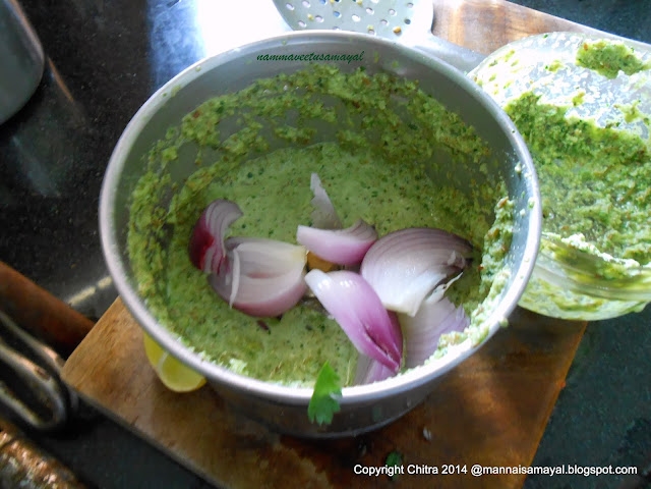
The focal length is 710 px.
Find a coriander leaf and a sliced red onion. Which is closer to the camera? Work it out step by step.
Coriander leaf: pixel (324, 396), depth ≈ 21.2 cm
Sliced red onion: pixel (412, 265), depth ≈ 28.6 cm
Depths: 21.2 < 28.6
Answer: coriander leaf
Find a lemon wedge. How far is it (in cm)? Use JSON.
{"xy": [171, 368], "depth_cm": 27.1}
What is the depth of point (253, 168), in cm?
33.5
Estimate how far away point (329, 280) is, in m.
0.278
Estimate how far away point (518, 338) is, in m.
0.294
